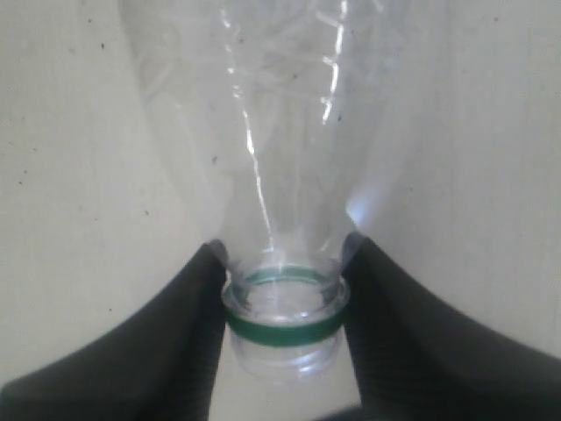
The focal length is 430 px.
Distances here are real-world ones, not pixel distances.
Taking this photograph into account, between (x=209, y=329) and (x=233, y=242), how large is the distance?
56mm

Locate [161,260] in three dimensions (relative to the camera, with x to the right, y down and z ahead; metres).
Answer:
(-0.046, 0.027, 0.169)

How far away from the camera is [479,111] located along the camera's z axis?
113mm

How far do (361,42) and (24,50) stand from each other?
0.132m

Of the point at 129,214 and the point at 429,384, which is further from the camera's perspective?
the point at 129,214

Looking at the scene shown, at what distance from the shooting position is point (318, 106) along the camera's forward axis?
12.9cm

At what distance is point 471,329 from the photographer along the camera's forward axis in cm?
7.9

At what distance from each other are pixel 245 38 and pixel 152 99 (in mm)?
42

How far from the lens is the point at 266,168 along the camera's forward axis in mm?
141

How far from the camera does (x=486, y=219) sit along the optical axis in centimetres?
11.8

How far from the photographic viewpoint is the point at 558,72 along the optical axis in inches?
4.11

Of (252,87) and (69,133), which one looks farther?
(69,133)

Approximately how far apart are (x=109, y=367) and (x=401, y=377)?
5.2 cm

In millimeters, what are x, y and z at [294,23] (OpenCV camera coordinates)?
(5, -48, 125)

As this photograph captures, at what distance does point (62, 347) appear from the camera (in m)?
0.206

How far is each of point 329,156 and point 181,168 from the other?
5.5 cm

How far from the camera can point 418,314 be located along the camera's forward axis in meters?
0.084

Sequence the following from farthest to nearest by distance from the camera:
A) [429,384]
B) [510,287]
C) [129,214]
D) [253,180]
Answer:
[129,214] → [253,180] → [510,287] → [429,384]

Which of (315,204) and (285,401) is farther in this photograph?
(285,401)

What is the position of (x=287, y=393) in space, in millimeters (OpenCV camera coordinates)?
(3, 74, 160)

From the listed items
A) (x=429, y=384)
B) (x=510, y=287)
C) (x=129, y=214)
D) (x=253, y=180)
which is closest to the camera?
(x=429, y=384)

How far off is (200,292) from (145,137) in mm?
80

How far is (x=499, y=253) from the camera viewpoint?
0.120 meters
